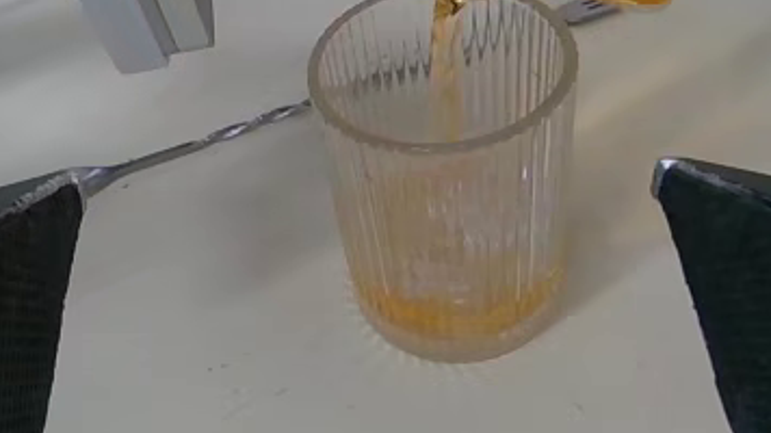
[request] Width across the ribbed tumbler at (447, 165), please. (Unit: cm) No need to be exact.
[reply] Roughly 6 centimeters.
[request] Estimate the distance from the camera to the ribbed tumbler at (447, 165). (Unit: cm) No need to be exact.
[reply] Estimated at 20 centimeters.
[request] If you measured the ribbed tumbler at (447, 165) with a tape, what would you get along its longest side, in cm? No need to be exact.
[reply] 11 centimeters, roughly.
